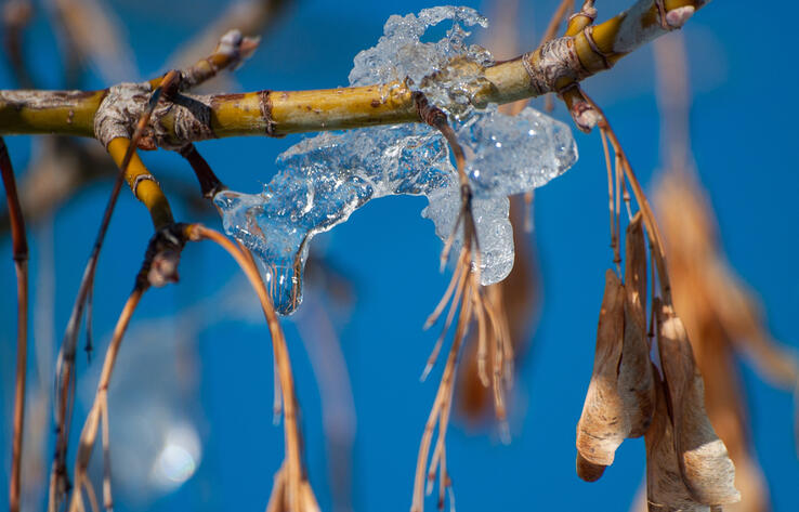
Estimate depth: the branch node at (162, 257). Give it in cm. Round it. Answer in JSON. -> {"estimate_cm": 12}
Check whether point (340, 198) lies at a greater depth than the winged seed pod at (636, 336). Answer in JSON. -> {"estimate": true}
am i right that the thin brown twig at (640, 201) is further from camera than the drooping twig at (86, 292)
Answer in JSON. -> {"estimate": true}
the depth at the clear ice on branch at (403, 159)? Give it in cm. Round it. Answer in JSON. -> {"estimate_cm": 15}
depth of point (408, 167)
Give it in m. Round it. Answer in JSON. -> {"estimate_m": 0.15}
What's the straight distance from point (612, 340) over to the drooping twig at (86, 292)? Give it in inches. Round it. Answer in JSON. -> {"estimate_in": 3}
